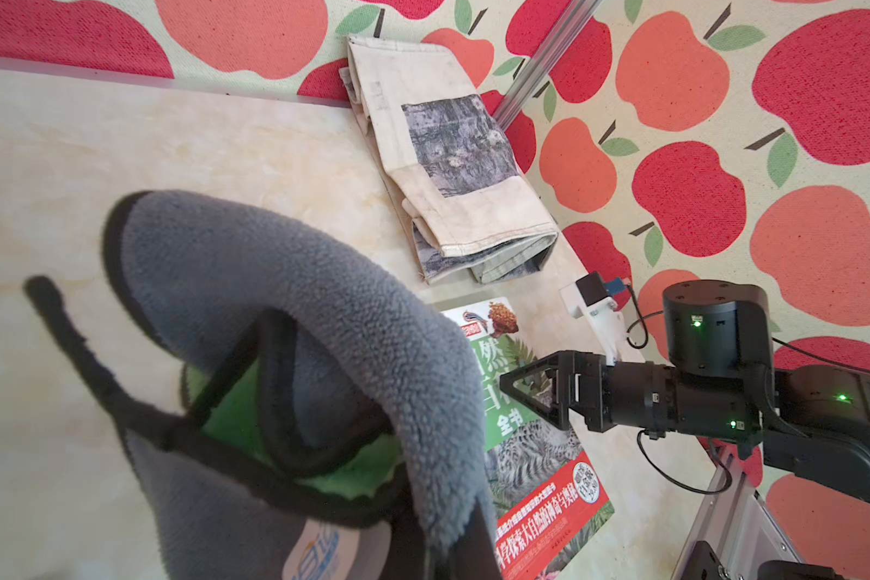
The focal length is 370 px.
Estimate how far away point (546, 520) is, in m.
0.378
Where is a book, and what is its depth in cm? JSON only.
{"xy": [552, 502], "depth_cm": 39.2}
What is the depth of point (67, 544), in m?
0.213
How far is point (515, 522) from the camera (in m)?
0.359
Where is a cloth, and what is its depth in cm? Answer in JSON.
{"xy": [483, 224], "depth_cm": 45.0}
